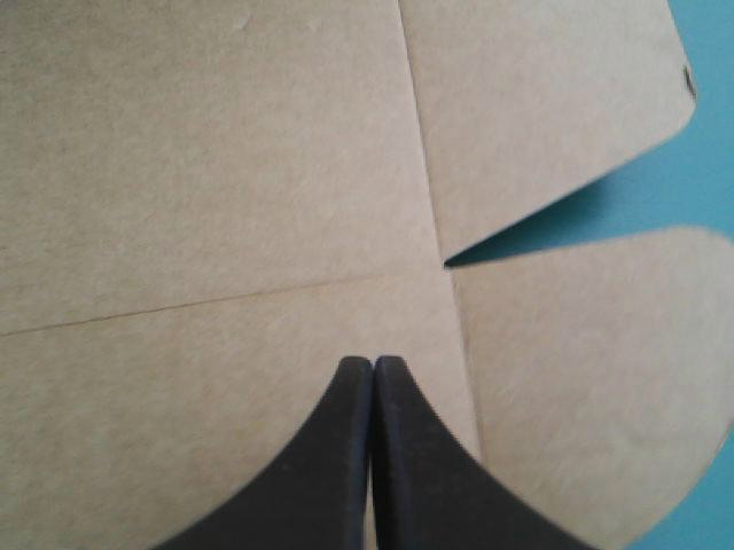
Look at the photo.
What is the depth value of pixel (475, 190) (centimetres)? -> 24.1cm
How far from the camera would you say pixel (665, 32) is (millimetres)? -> 264mm
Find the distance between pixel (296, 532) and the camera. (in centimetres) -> 6.1cm
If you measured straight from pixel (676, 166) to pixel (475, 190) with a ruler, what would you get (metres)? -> 0.091m
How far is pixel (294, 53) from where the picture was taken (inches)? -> 10.4in
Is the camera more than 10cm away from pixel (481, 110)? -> yes
